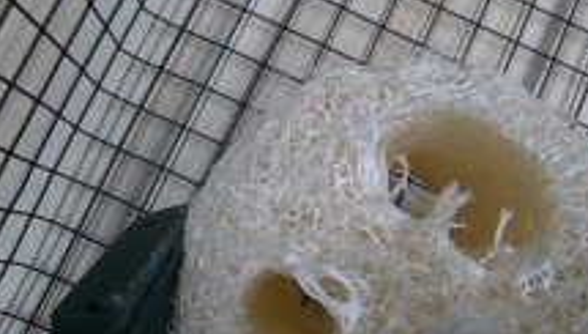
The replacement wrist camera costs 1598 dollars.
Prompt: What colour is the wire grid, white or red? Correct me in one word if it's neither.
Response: Black

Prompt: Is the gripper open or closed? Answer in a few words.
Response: Can't tell from this view

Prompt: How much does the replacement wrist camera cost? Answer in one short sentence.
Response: It costs 1598 dollars.

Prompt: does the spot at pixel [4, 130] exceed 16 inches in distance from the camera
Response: no

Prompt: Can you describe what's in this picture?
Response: A pale, fibrous loofah-like piece with hollow openings is seen close up against a dark wire grid, with a dark green object at the lower left.

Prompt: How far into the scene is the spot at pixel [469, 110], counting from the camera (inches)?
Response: about 3 inches

